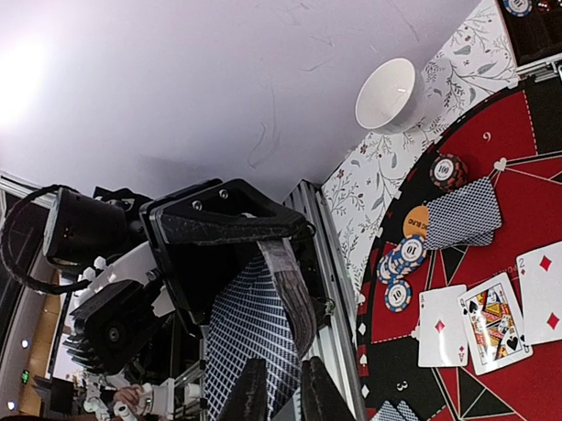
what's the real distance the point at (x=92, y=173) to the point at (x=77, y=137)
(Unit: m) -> approx. 0.091 meters
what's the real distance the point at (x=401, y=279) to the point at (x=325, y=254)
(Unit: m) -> approx. 0.169 meters
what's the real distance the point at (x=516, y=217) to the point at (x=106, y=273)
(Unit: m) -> approx. 0.348 meters
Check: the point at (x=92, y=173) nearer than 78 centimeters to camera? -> yes
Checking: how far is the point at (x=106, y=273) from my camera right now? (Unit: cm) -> approx. 16.3 centimeters
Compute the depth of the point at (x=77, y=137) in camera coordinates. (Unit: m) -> approx. 0.520 meters
